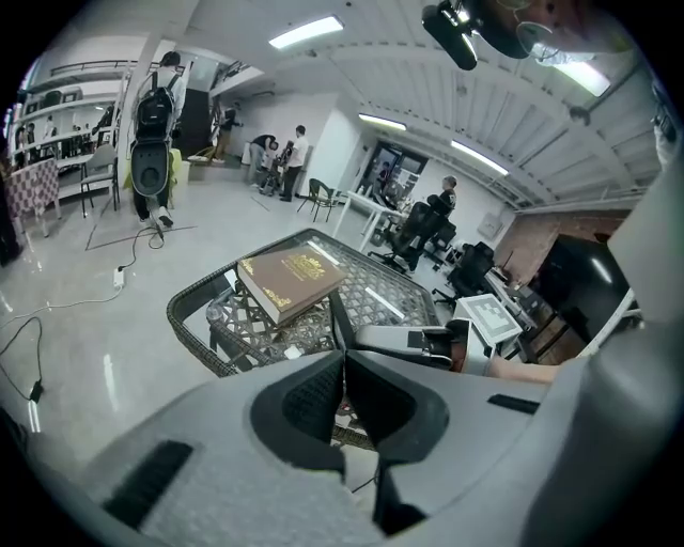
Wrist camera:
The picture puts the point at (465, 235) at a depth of 378.9 cm.
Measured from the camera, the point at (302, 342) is 27.9 cm away.
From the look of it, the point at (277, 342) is 25.7 cm from the camera.
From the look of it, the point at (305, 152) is 294.1 cm from the camera.
